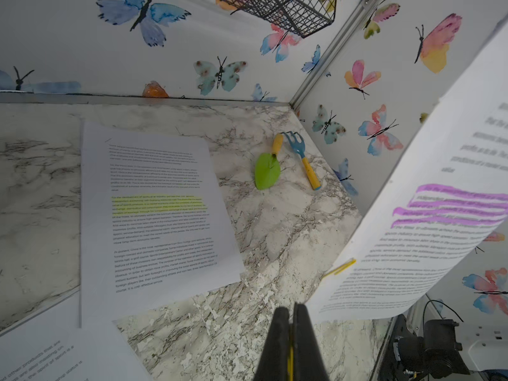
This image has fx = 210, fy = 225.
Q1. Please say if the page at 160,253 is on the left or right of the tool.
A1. Left

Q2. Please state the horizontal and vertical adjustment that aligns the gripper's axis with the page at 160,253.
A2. Left: 191 mm, down: 139 mm

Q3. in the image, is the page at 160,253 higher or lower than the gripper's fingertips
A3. Higher

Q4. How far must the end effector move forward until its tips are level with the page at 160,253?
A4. 197 mm

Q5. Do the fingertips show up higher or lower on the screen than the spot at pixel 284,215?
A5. Lower

